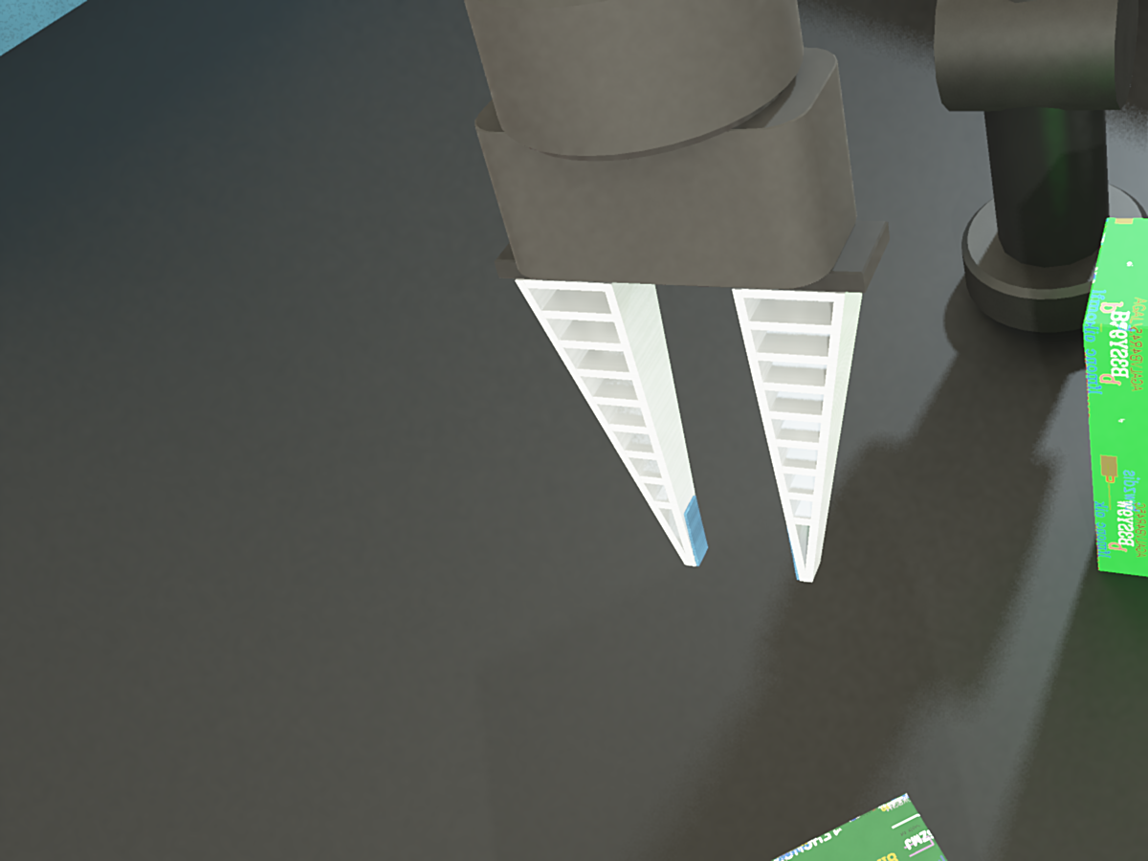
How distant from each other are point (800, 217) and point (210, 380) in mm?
790

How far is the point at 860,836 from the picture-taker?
1.623 feet

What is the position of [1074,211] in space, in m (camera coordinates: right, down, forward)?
(0.279, -0.122, 0.786)

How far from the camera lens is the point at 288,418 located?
987 mm

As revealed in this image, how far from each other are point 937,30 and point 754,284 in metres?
0.447

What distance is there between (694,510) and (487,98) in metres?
0.825

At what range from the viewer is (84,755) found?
2.750 ft

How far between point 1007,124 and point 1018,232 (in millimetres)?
77

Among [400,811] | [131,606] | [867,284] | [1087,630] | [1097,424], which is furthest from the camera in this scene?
[131,606]

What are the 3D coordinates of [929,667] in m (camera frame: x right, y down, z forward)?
(0.178, 0.119, 0.708)

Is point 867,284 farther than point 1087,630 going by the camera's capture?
No

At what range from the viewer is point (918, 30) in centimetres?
106.5

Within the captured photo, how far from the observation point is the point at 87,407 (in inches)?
41.99

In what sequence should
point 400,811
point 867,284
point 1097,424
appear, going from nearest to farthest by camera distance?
1. point 867,284
2. point 1097,424
3. point 400,811

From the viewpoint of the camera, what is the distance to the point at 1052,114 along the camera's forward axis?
738mm

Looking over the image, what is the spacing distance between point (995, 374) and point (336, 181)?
59.0 cm

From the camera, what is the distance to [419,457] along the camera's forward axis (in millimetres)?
921

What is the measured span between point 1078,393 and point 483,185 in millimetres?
500

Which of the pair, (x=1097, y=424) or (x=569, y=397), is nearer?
(x=1097, y=424)

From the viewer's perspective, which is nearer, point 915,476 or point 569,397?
point 915,476

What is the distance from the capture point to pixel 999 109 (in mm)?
749

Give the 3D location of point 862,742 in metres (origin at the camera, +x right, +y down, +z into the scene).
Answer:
(0.141, 0.153, 0.692)

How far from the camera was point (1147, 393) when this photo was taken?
23.94 inches
